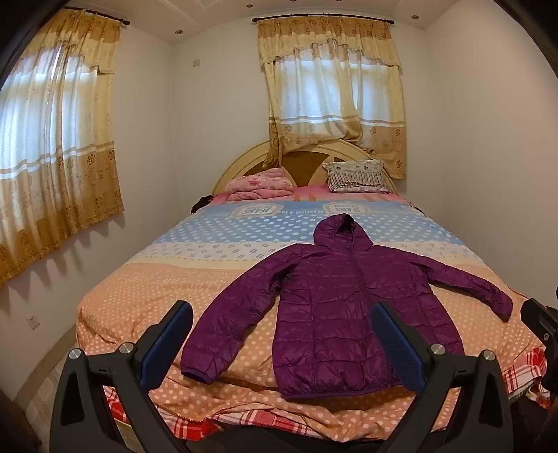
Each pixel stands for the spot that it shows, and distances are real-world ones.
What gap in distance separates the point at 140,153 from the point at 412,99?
2.778 metres

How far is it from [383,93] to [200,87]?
1960 mm

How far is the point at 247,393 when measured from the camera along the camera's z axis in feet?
1.154

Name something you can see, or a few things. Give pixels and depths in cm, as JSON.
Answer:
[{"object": "purple hooded puffer jacket", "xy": [335, 300], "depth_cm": 49.8}, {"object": "folded pink blanket", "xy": [260, 183], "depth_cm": 170.4}, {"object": "bed", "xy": [140, 296], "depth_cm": 56.6}, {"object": "pillow", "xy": [356, 176], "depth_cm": 179.2}]

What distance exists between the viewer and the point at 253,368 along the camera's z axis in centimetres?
36.7

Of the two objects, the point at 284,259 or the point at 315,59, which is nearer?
the point at 284,259

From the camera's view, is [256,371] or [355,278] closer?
[256,371]

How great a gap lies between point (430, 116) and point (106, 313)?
2842mm

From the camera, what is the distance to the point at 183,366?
0.344 metres

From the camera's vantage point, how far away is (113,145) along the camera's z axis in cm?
124.0

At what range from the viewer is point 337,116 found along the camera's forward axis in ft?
5.761

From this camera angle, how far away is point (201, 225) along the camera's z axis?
1.186 m

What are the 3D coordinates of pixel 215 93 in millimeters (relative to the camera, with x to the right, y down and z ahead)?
(-704, -1598, 1866)

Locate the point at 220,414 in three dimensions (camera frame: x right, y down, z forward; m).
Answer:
(-0.108, 0.315, 0.286)

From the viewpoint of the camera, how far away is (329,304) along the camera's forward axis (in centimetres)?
48.9

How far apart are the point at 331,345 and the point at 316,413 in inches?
5.41

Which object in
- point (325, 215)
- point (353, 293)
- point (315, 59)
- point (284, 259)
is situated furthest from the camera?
point (315, 59)

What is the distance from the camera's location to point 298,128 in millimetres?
1859
